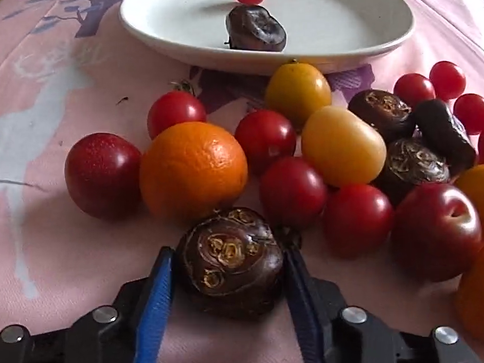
How far away from the viewer does the big orange @ (194, 167) sit? Report lengths in inches. Roughly is fine.

It's about 4 inches away.

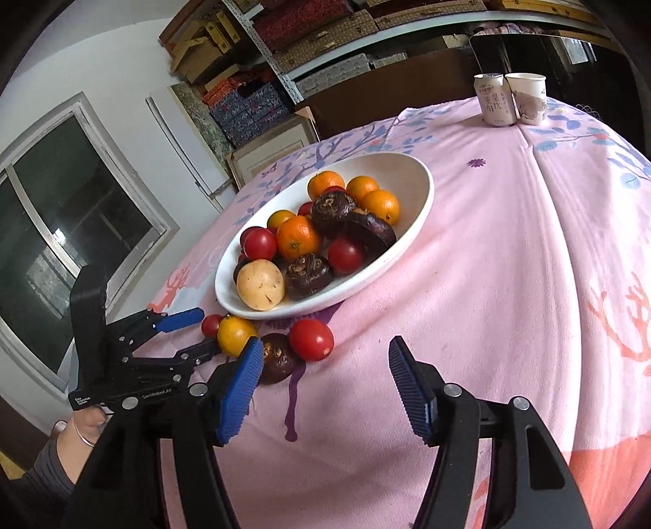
How far away from the viewer does the bowl @ (403, 175) sit? Report lengths in inches. Roughly is fine.

It's about 10 inches away.

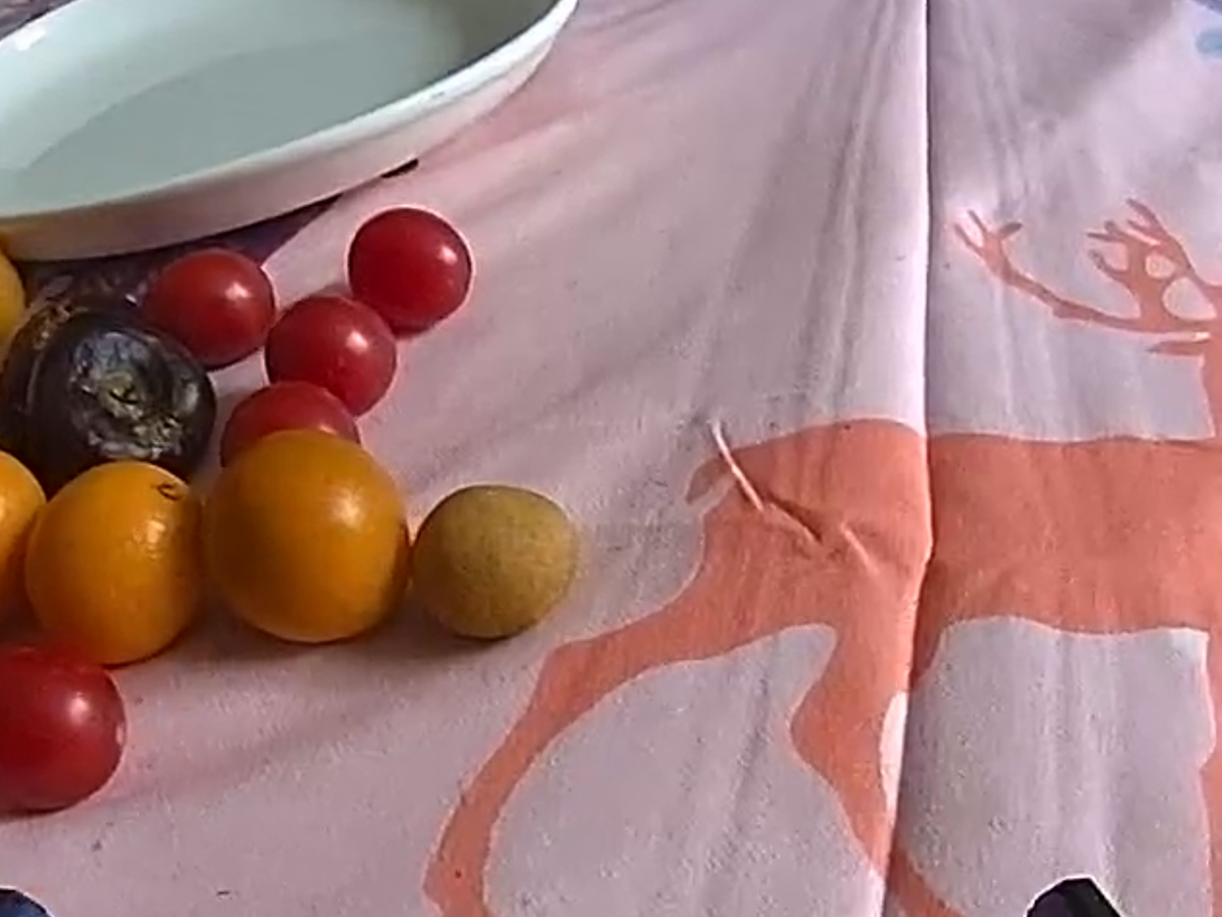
How far away from the viewer does the small tan round fruit @ (493, 558) sit? Report lengths in inches. Roughly is fine.

It's about 8 inches away.

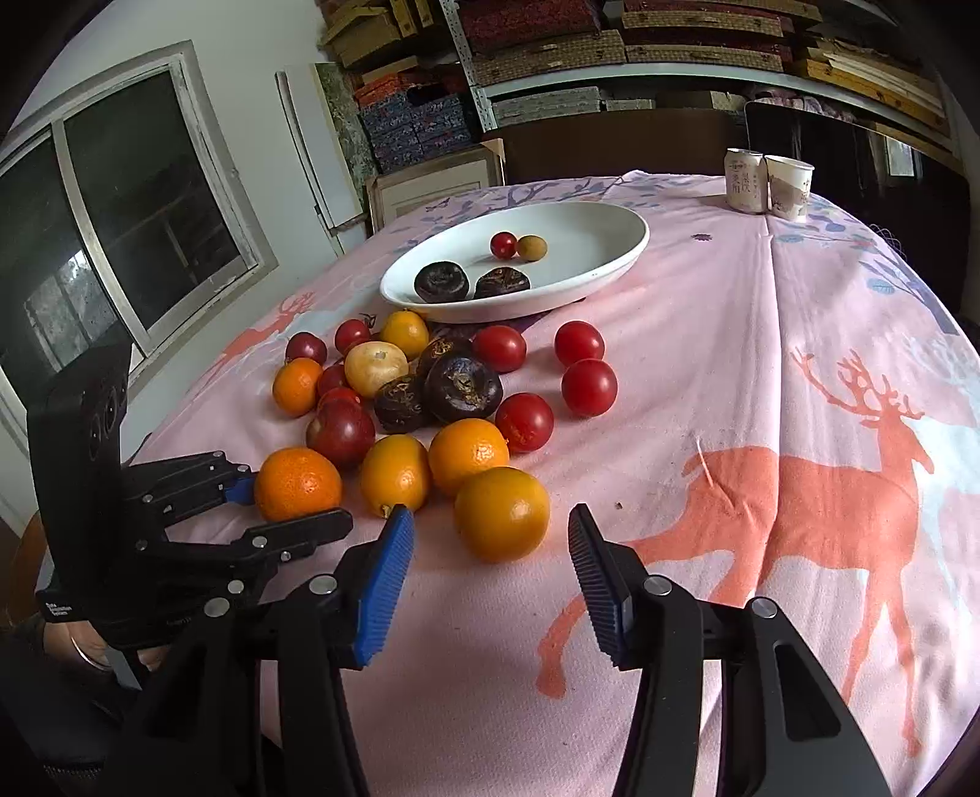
How far away from the viewer does the dark fruit @ (464, 385) sit? Report lengths in inches. Roughly is fine.

It's about 8 inches away.

